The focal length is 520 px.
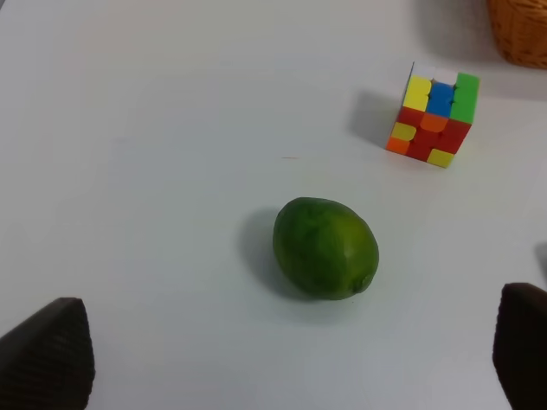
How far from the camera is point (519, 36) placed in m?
0.434

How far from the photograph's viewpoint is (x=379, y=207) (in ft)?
1.179

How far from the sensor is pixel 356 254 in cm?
28.0

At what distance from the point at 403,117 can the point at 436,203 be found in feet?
0.209

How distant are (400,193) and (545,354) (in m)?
0.275

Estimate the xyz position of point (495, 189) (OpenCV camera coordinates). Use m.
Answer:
(0.156, -0.011, 0.369)

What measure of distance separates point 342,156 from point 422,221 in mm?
78

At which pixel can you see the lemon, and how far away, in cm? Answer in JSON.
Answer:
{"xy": [326, 248], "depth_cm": 28.0}

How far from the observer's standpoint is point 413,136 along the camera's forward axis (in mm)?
366

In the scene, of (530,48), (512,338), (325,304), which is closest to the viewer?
(512,338)

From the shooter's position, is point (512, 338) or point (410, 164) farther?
point (410, 164)

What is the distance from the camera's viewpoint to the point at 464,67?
0.452 meters

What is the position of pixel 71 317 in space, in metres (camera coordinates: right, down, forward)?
(-0.043, 0.024, 0.111)

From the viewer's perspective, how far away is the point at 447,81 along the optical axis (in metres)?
0.359

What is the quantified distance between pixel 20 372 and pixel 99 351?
0.720 feet

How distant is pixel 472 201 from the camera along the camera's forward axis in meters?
0.362

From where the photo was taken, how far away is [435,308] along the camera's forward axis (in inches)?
12.37
